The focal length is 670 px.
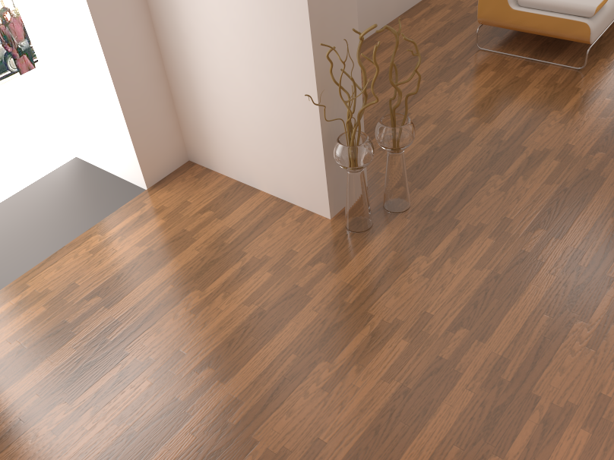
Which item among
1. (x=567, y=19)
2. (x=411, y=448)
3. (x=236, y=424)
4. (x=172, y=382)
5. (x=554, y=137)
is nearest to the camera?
(x=411, y=448)

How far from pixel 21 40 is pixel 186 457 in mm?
4048

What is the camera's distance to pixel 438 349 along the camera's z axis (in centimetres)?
290

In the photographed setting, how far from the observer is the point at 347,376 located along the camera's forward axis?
2.84 metres

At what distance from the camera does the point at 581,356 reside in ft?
9.17

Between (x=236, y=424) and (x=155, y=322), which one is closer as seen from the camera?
(x=236, y=424)

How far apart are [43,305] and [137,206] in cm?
83

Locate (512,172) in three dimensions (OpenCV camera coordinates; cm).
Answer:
(116, -32, 380)

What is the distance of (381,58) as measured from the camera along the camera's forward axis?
504 cm

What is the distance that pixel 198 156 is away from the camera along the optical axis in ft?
13.6

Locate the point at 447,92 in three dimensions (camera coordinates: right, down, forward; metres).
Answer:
(0.96, -0.93, 4.56)

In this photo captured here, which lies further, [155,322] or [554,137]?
[554,137]

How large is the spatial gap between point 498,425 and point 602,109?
8.11 feet

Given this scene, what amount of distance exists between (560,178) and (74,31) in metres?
2.73

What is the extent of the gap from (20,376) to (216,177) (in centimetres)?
161

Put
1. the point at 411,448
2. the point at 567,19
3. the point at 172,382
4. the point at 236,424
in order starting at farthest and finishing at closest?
1. the point at 567,19
2. the point at 172,382
3. the point at 236,424
4. the point at 411,448

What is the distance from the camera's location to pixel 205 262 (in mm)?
3496

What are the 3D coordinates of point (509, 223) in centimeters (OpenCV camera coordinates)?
(105, -3, 348)

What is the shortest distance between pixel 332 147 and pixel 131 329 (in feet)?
4.36

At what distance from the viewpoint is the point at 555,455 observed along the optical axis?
2.47m

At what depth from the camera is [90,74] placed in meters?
3.70

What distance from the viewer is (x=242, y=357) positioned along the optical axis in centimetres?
298
